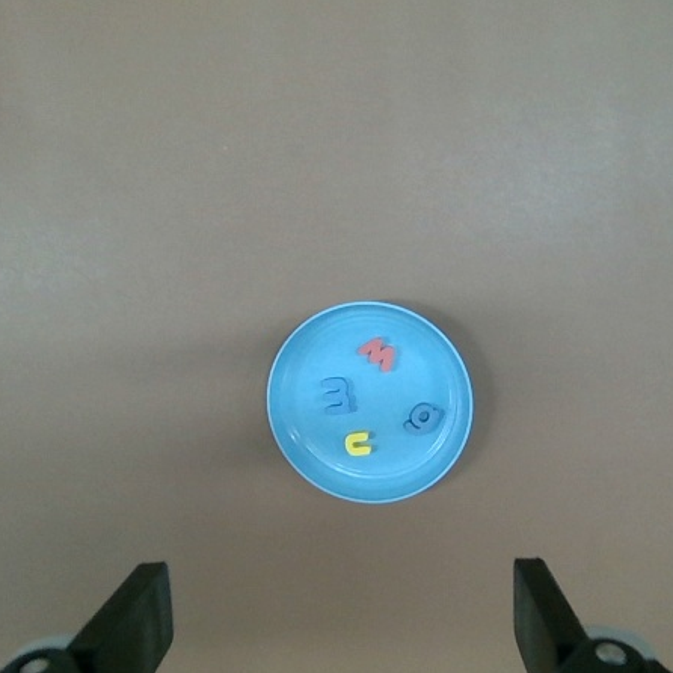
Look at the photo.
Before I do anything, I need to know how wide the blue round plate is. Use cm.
19.8 cm wide.
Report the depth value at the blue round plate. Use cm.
The depth is 57.3 cm.
